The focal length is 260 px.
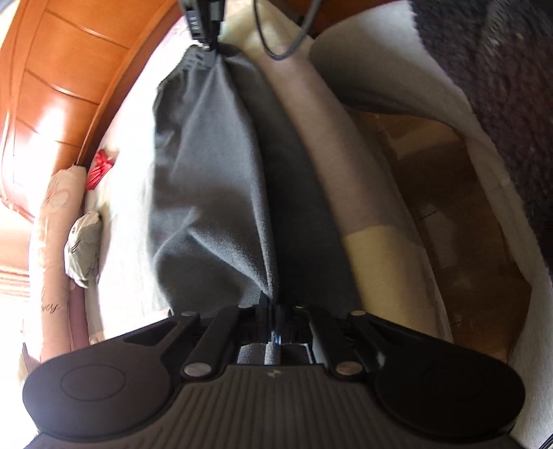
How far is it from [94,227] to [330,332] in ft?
2.229

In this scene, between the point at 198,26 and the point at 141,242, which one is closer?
the point at 198,26

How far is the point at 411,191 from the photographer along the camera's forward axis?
0.685 m

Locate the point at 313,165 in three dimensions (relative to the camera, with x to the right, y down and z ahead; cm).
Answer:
(2.9, -4.9, 18.2)

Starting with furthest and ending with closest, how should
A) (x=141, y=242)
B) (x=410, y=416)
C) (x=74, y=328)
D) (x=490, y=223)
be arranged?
(x=74, y=328), (x=490, y=223), (x=141, y=242), (x=410, y=416)

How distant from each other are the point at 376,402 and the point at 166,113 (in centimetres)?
38.3

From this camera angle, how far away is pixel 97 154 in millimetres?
718

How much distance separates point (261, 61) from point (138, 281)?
0.367 meters

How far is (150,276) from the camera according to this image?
342 millimetres

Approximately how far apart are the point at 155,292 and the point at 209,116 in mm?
244

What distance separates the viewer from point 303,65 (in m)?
0.212

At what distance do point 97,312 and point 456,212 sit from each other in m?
1.037

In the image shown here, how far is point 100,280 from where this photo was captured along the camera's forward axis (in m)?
0.548

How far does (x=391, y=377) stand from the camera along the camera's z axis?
53 mm

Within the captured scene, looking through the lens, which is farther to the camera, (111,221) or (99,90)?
(99,90)

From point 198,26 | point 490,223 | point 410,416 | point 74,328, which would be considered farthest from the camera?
point 74,328

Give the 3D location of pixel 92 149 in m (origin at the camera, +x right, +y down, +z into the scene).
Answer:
(-0.767, -0.354, 0.849)

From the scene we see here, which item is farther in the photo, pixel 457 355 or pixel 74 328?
pixel 74 328

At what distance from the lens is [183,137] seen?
280 millimetres

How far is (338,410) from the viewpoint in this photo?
0.045 meters

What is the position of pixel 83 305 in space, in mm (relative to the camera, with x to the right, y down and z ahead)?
(-666, 250, 691)

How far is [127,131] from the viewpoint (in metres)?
0.554

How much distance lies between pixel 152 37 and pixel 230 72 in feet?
1.869
